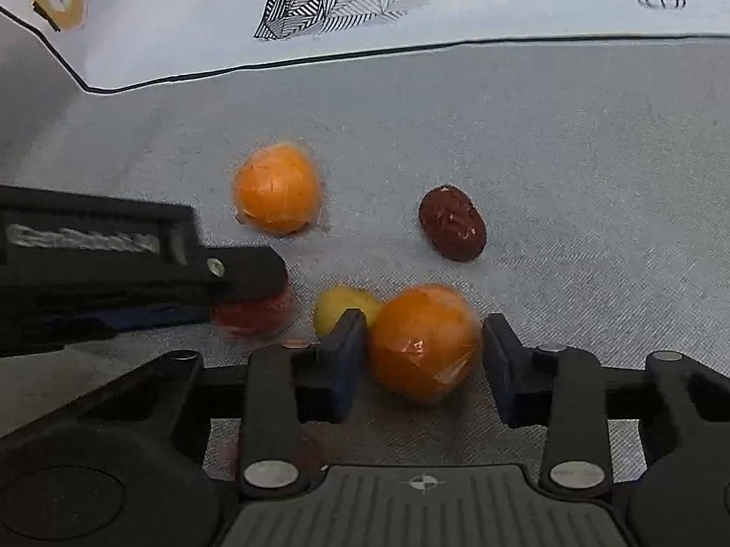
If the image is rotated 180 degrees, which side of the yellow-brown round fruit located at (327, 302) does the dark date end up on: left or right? Left
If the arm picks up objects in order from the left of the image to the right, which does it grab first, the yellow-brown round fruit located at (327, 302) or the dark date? The yellow-brown round fruit
